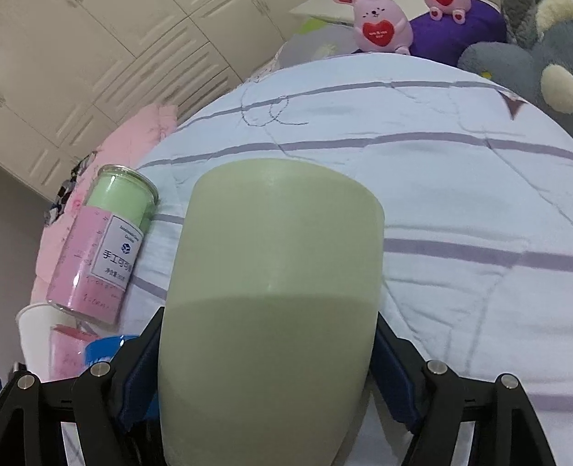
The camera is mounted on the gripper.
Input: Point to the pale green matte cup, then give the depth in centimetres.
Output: [272, 337], 7.2 cm
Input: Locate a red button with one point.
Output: I can't see the red button here.
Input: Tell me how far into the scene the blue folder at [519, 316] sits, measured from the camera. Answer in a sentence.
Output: The camera can't see the blue folder from here.
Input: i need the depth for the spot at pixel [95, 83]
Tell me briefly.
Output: About 122.5 cm from the camera.
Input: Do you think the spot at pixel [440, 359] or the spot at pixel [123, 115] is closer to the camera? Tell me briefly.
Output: Looks like the spot at pixel [440, 359].
